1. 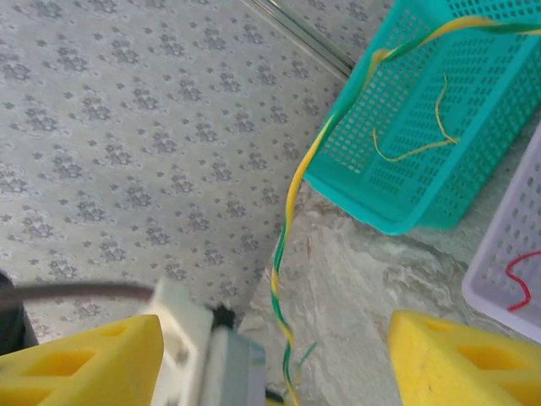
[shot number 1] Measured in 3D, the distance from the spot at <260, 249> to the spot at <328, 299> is 277 mm.
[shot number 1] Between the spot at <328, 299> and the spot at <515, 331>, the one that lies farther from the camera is the spot at <328, 299>.
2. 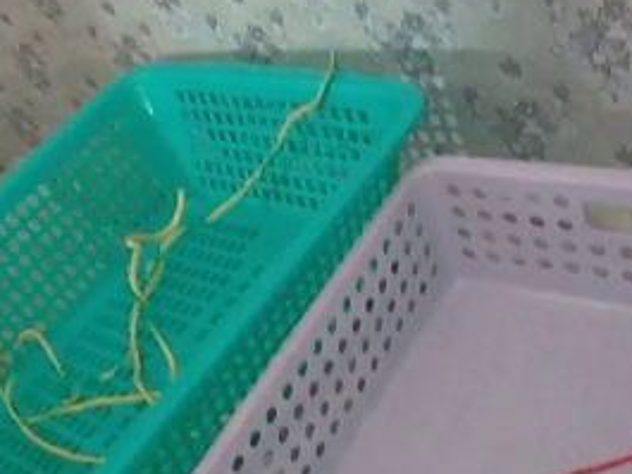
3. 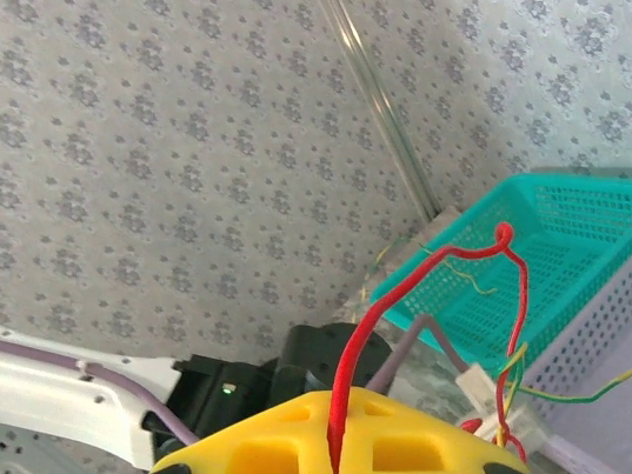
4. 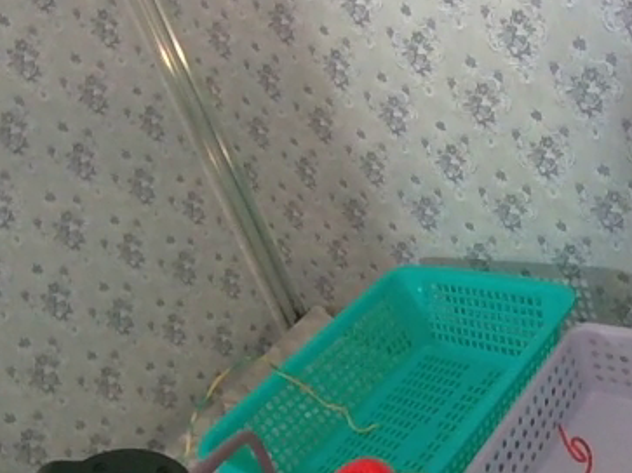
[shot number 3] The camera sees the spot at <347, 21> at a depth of 880 mm.
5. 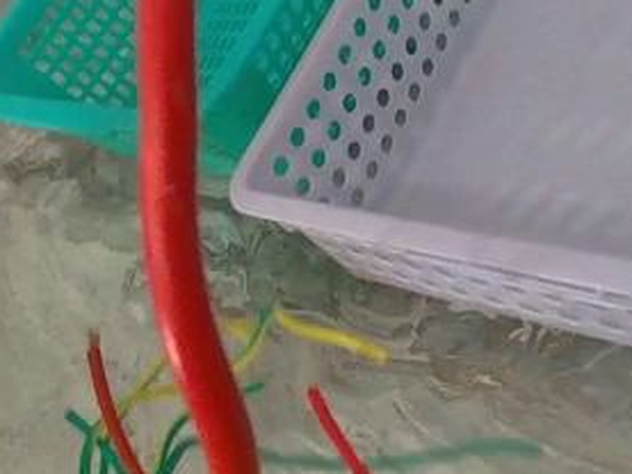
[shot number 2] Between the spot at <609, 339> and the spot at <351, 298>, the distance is 134 mm.
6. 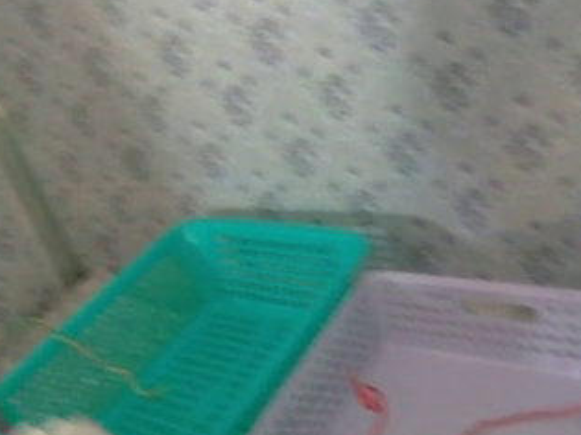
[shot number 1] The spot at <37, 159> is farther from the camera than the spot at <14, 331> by 431 mm.
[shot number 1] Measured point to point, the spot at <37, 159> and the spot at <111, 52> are 225 mm apart.
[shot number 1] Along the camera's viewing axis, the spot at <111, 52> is 583 mm out.
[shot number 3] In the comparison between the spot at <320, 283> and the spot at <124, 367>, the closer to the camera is the spot at <124, 367>.
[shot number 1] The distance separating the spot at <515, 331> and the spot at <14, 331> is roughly 378 mm.
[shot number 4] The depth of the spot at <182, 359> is 976 mm.
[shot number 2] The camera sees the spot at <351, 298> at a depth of 479 mm.
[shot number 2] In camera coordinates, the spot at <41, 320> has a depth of 624 mm.
